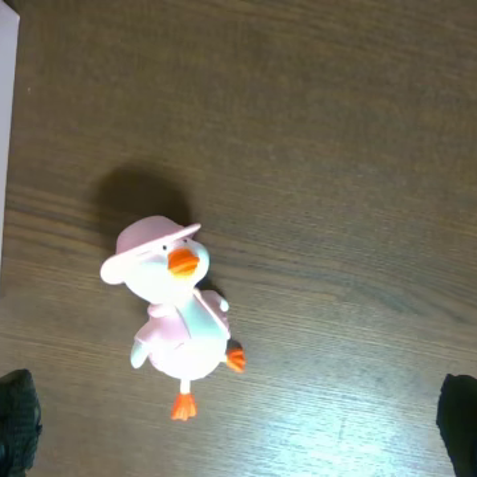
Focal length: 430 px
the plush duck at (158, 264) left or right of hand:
left
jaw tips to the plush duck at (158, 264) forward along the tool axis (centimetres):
15
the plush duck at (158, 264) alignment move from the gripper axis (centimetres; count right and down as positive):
[-5, 5]
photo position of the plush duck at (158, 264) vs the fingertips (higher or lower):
higher
